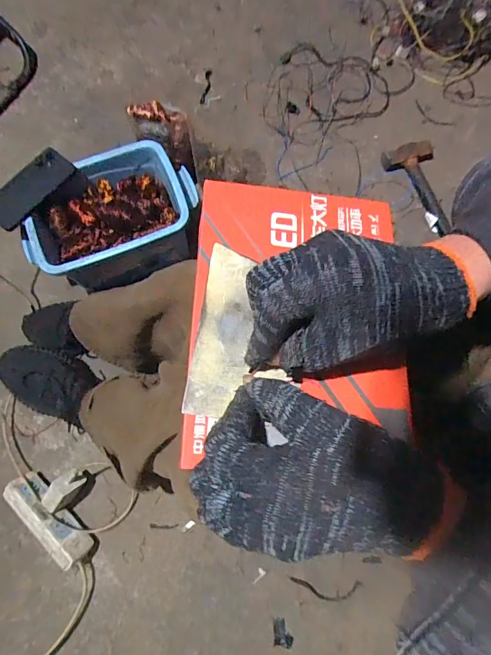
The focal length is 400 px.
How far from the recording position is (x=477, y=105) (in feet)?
2.852

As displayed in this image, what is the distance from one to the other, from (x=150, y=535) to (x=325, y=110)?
88.5 centimetres

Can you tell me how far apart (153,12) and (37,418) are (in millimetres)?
939

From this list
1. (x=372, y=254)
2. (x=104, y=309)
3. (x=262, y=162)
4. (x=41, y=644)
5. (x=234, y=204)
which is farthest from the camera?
(x=262, y=162)

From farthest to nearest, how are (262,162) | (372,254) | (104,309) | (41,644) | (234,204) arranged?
(262,162)
(41,644)
(104,309)
(234,204)
(372,254)

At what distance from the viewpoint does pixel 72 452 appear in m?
0.715

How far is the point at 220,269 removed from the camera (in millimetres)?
283

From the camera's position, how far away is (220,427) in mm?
221

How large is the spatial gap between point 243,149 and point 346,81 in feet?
0.887

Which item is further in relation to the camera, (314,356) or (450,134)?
(450,134)

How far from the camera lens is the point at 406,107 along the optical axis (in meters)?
0.863

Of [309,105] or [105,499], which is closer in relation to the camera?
[105,499]

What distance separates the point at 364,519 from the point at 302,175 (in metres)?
0.769

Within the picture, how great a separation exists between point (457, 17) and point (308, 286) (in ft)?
3.255

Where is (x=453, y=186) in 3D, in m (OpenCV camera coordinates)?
(0.426, -0.288, 0.823)

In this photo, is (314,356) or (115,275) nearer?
(314,356)

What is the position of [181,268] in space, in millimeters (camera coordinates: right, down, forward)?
(-76, -70, 475)

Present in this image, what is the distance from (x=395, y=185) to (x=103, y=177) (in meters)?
0.570

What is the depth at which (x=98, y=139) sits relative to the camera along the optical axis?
2.830ft

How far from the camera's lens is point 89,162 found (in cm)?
68.7

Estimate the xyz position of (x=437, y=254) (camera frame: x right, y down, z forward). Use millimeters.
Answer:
(117, -44, 245)

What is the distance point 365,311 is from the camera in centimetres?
22.2

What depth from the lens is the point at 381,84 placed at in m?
0.867
